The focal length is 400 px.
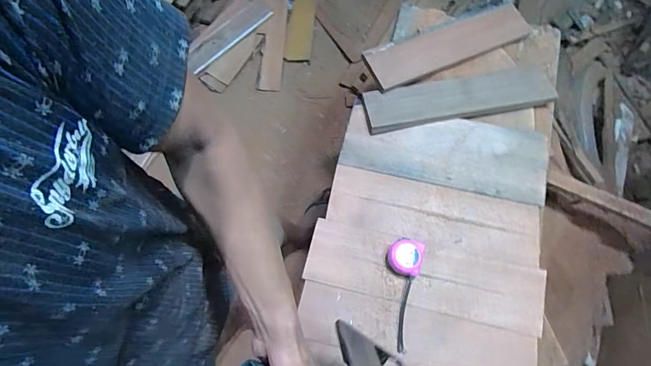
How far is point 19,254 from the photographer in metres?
0.213

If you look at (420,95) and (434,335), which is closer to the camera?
(434,335)

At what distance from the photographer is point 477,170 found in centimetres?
87.1

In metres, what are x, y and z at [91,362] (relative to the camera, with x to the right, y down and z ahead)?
(-0.174, 0.133, 0.295)

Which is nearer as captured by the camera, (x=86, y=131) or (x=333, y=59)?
(x=86, y=131)

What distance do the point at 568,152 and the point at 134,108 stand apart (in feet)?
4.114

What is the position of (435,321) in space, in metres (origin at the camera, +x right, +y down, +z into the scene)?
(0.210, 0.263, 0.754)

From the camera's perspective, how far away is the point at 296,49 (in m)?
1.783

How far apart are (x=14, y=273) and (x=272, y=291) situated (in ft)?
0.877

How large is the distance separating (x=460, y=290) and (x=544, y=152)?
0.379m

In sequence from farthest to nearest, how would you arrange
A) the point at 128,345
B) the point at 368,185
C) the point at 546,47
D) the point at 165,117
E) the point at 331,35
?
1. the point at 331,35
2. the point at 546,47
3. the point at 368,185
4. the point at 128,345
5. the point at 165,117

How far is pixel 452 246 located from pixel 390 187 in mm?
174

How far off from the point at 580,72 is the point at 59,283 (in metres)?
1.802

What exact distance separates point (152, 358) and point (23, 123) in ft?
0.940

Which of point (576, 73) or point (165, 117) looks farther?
point (576, 73)

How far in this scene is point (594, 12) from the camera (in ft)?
5.699

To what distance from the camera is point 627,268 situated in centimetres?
113.9

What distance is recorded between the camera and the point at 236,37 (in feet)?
5.819

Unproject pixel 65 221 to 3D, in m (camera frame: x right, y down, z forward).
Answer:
(-0.149, 0.022, 0.227)

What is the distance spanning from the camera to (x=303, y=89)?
1.726m

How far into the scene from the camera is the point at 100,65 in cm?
24.3

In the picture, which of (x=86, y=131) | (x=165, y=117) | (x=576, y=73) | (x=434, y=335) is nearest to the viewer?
(x=86, y=131)

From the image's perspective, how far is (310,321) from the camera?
29.58 inches
